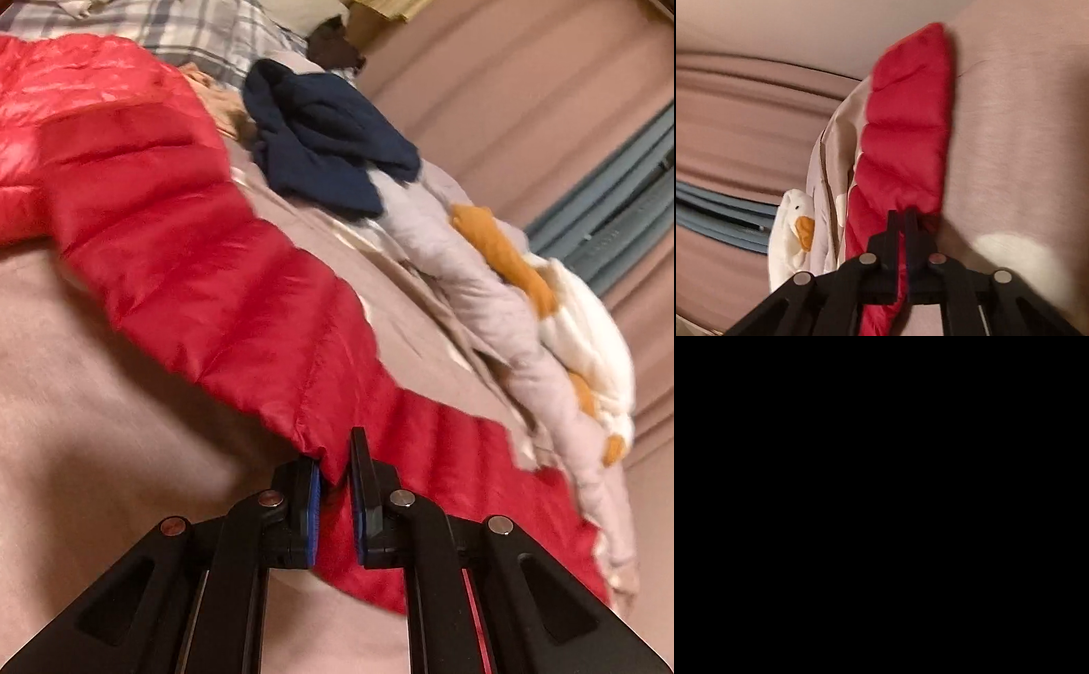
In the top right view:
<question>How far back from the lens is point (759, 202)?
(A) 1128 millimetres
(B) 1650 millimetres
(C) 771 millimetres
(D) 2413 millimetres</question>
<answer>A</answer>
<question>Is the white goose toy located at (790, 232) in excess of 1000 millimetres from the lens?
(A) No
(B) Yes</question>
<answer>A</answer>
<question>How much extra depth does point (752, 217) have over point (835, 256)?
(A) 738 millimetres
(B) 2936 millimetres
(C) 1472 millimetres
(D) 370 millimetres</question>
<answer>A</answer>
<question>Give the 3D distance separating the white goose toy located at (790, 232) and point (785, 147).
(A) 664 millimetres
(B) 369 millimetres</question>
<answer>A</answer>
<question>Point (843, 81) from point (752, 217), distance?
(A) 1015 millimetres
(B) 165 millimetres
(C) 554 millimetres
(D) 302 millimetres</question>
<answer>A</answer>
<question>Not the pixel distance, the real one: how far is point (759, 202) from point (835, 256)?
(A) 711 millimetres
(B) 1006 millimetres</question>
<answer>B</answer>
<question>So how far is point (732, 143) from point (770, 127)?
(A) 80 millimetres
(B) 43 millimetres
(C) 149 millimetres
(D) 279 millimetres</question>
<answer>D</answer>
<question>Would point (785, 147) be more than 2000 millimetres from the camera in this shot?
(A) No
(B) Yes</question>
<answer>A</answer>
